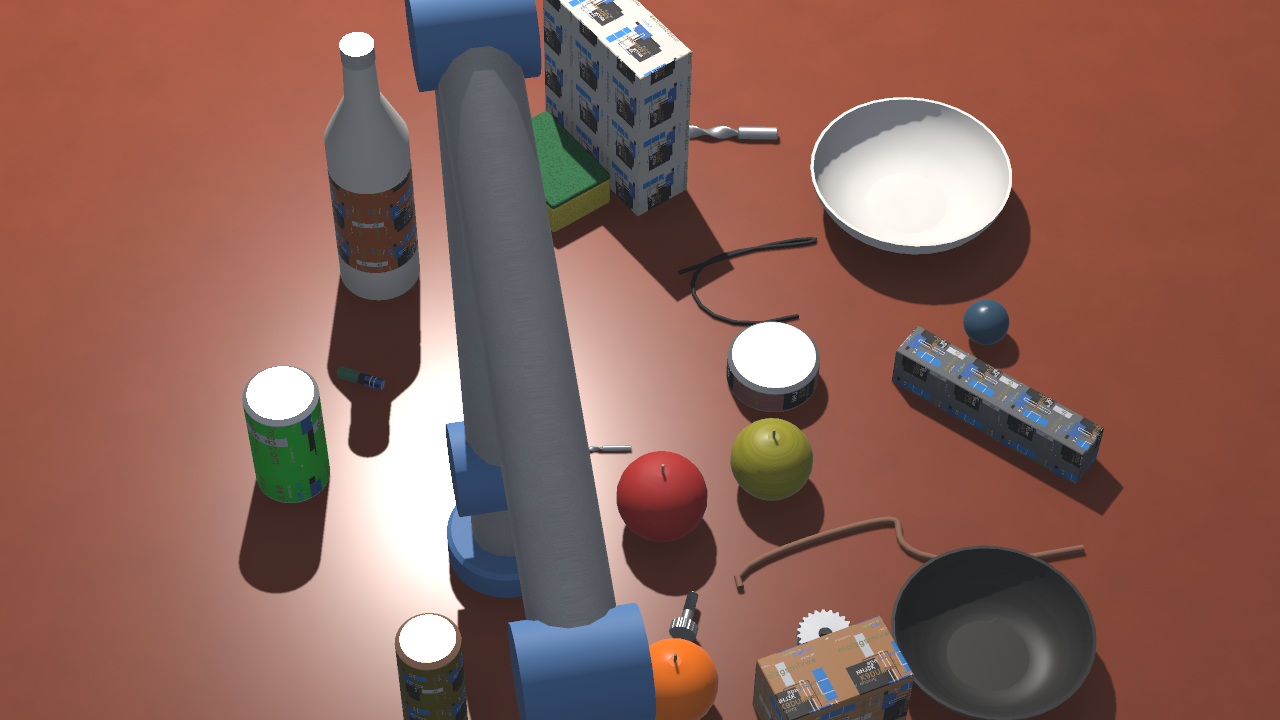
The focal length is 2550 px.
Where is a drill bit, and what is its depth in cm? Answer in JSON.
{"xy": [740, 132], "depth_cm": 254.4}
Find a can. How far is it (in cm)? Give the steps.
Pixel: (773, 366)
Edges: (727, 363), (818, 369)
Apparent span = √((818 - 727)² + (369 - 363)²) = 91 px
Actual span ≈ 8.3 cm
Distance = focal length · actual span / apparent span = 2550 · 8.3 / 91 = 232.6 cm
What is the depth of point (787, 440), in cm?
224.0
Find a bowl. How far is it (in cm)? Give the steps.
Pixel: (994, 633)
Edges: (912, 671), (1079, 593)
Apparent span = √((1079 - 912)² + (671 - 593)²) = 184 px
Actual span ≈ 16.0 cm
Distance = focal length · actual span / apparent span = 2550 · 16.0 / 184 = 221.7 cm
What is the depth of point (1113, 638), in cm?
219.6
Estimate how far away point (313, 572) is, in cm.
222.7
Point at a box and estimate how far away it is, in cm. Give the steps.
Pixel: (836, 678)
Edges: (756, 667), (909, 667)
Apparent span = 909 - 756 = 153 px
Actual span ≈ 12.5 cm
Distance = focal length · actual span / apparent span = 2550 · 12.5 / 153 = 208.3 cm
